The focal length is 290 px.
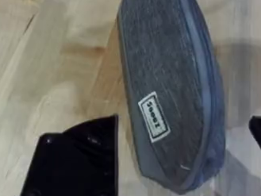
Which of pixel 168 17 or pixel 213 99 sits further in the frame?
pixel 168 17

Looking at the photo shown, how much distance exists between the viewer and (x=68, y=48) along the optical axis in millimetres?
309

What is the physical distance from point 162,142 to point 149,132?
0.60 inches

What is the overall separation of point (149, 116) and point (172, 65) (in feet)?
0.14

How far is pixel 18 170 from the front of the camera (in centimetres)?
24.1

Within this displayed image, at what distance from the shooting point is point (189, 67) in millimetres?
204

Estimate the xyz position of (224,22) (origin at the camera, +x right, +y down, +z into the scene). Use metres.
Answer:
(0.113, -0.091, 0.355)

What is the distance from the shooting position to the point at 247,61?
1.077ft

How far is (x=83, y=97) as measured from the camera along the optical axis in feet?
0.93

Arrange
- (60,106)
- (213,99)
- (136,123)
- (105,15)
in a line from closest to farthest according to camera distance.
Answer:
(213,99) → (136,123) → (60,106) → (105,15)

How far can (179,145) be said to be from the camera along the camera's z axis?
209 mm

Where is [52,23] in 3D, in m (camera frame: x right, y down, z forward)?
(-0.088, -0.084, 0.324)

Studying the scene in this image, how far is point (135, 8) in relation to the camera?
25.3 centimetres

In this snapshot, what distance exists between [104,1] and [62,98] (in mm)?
141

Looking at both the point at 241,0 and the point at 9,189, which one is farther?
the point at 241,0

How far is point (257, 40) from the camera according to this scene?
34.6cm

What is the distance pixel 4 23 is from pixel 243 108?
27.2 cm
